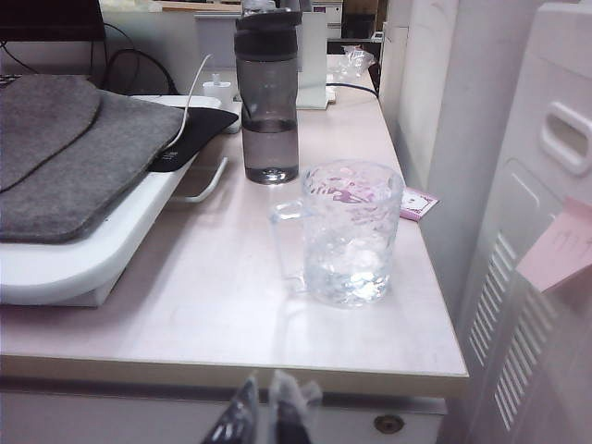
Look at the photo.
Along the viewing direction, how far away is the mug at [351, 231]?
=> 298 mm.
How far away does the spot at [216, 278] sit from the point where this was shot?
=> 371 mm.
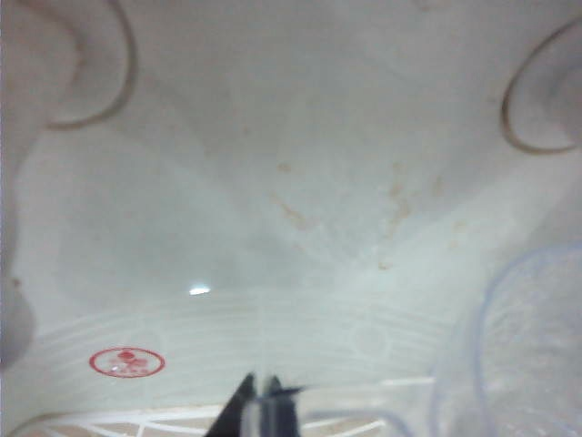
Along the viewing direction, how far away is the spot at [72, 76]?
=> 72 mm.
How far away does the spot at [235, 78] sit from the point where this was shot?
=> 75 mm.
